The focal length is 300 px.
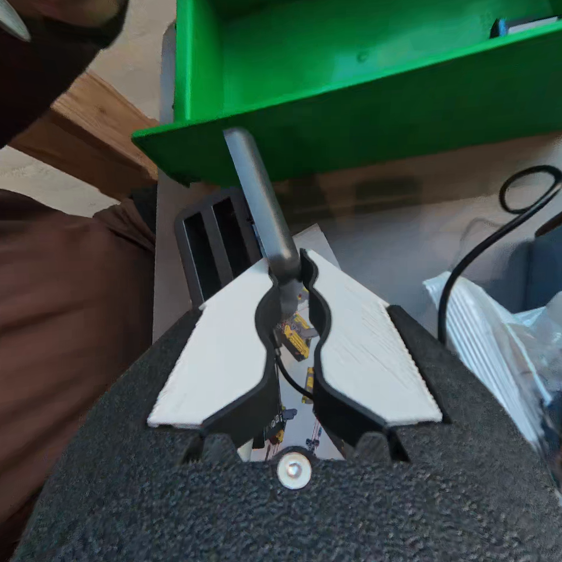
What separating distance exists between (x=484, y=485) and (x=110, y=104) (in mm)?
894

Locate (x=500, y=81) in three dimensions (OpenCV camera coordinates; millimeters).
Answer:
(109, -98, 141)

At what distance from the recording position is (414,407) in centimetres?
6.5

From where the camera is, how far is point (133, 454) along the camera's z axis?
59 millimetres

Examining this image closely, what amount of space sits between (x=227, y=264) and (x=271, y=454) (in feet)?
0.479

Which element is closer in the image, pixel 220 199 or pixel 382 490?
pixel 382 490

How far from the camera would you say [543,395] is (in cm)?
10.9

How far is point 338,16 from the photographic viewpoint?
25.8cm

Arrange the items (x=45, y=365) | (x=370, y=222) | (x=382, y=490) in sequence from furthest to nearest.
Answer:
1. (x=45, y=365)
2. (x=370, y=222)
3. (x=382, y=490)

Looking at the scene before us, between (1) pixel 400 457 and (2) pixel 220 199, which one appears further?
(2) pixel 220 199

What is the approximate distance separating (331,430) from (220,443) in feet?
0.098

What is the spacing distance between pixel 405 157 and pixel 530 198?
0.089 meters

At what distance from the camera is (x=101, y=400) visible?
70mm

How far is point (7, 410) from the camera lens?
0.746ft

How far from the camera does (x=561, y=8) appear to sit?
0.627 feet

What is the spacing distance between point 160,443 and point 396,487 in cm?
4.5

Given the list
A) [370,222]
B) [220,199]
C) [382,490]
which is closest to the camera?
[382,490]

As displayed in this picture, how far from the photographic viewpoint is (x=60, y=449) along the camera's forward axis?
253 mm

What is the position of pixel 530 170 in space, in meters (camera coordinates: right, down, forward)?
(0.171, -0.076, 0.194)

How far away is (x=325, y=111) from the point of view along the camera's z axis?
160mm

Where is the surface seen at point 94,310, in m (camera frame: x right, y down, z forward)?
(-0.172, 0.028, 0.287)

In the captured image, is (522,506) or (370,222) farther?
(370,222)

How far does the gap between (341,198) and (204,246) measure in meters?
0.118
